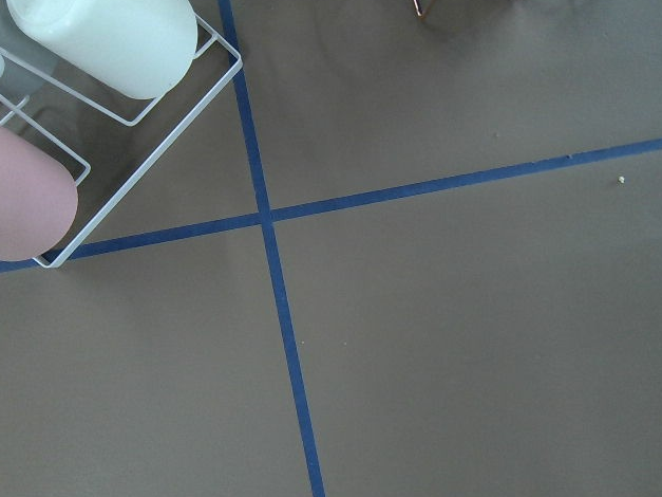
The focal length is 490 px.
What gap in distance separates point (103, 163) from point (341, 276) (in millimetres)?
212

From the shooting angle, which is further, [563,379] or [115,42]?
[563,379]

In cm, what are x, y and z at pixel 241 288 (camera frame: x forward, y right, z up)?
(40.0, -7.3, -3.2)

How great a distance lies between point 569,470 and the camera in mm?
415

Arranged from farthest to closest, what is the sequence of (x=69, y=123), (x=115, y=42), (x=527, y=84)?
1. (x=527, y=84)
2. (x=69, y=123)
3. (x=115, y=42)

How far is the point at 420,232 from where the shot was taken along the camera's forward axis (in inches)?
16.22

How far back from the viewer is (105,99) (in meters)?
0.396

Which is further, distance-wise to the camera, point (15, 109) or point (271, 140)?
point (271, 140)

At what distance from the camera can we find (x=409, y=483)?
40.5cm

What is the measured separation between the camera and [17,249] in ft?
1.007

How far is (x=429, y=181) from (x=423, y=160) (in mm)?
18

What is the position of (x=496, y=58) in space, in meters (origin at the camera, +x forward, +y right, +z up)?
(0.421, 0.142, 0.162)

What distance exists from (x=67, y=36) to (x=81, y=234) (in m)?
0.178

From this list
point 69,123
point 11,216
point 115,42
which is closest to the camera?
point 115,42

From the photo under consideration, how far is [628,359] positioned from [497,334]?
11.8 cm

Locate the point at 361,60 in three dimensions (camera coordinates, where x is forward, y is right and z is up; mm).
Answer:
(413, 26, 157)

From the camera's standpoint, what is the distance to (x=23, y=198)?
0.289 metres

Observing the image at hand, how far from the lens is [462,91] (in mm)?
418

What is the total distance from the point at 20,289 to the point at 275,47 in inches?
11.12

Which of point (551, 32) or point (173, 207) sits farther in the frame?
point (551, 32)

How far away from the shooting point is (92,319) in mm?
390

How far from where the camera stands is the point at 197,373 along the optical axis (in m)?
0.395

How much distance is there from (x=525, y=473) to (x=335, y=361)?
187mm
